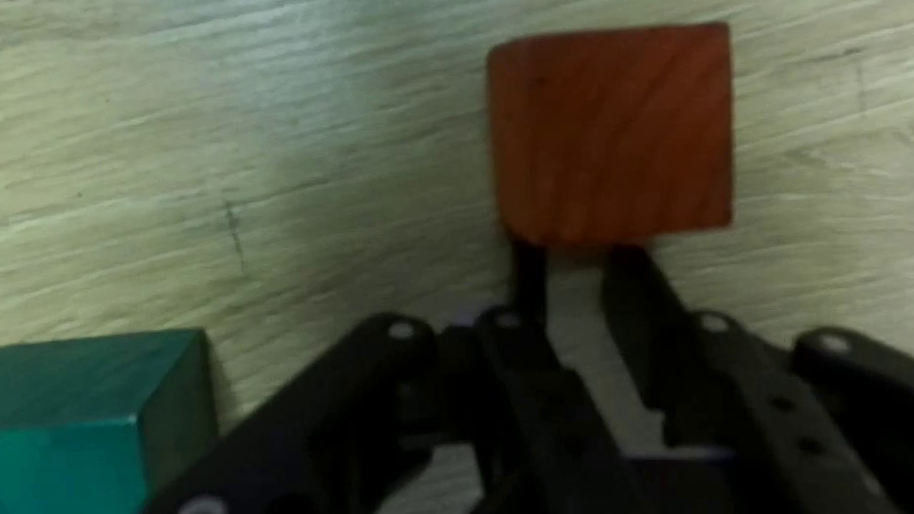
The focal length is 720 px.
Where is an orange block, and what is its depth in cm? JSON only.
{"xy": [609, 99], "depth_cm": 13.0}
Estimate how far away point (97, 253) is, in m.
0.165
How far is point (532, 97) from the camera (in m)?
0.129
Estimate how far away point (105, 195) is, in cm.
16.3
